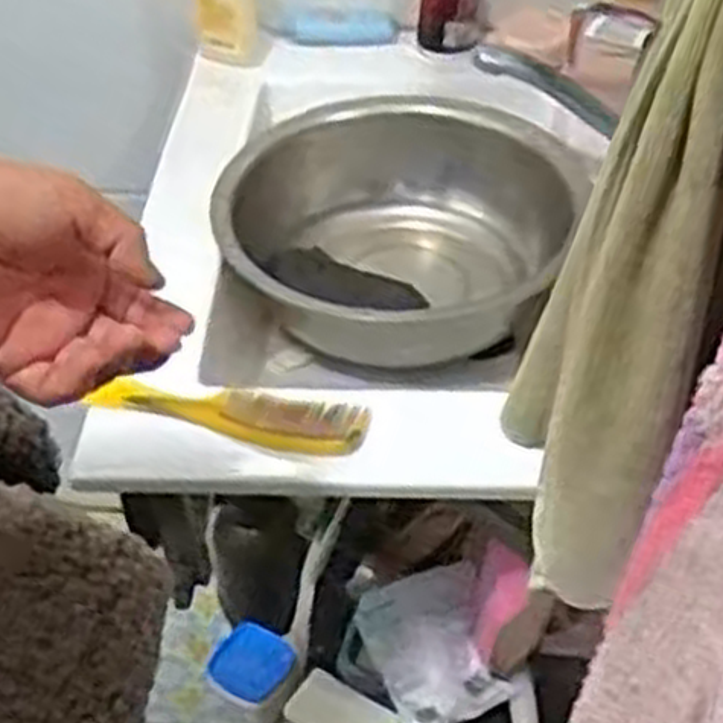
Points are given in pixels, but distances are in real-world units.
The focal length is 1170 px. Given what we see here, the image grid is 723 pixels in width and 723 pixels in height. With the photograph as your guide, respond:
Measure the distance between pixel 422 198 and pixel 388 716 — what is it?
458mm

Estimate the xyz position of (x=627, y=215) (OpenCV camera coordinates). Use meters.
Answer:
(0.101, -0.054, 0.445)

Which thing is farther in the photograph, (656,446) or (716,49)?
(656,446)

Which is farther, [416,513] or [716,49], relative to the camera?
[416,513]

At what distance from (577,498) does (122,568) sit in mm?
272

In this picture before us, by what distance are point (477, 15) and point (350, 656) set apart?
0.60m

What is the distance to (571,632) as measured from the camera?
3.487 feet

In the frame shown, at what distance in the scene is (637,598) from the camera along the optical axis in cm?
34.1

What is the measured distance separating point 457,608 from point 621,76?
487 millimetres

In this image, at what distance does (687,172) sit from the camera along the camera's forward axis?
414 millimetres

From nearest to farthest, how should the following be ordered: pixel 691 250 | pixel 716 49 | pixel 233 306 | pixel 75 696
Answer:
pixel 75 696, pixel 716 49, pixel 691 250, pixel 233 306

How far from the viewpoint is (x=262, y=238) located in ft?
3.24

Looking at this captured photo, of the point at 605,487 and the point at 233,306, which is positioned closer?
the point at 605,487

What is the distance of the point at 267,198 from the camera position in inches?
38.42

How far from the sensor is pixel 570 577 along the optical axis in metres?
0.54

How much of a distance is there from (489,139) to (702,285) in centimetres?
61.2

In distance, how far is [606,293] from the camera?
0.47 m

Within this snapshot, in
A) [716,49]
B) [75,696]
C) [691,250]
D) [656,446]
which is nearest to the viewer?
[75,696]

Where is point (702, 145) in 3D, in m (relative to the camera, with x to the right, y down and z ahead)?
(0.117, -0.073, 0.405)

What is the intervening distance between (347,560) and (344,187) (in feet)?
1.15

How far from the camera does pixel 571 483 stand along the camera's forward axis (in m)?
0.52

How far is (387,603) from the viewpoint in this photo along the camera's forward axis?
102.3cm

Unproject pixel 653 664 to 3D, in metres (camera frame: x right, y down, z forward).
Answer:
(0.086, 0.089, 0.337)
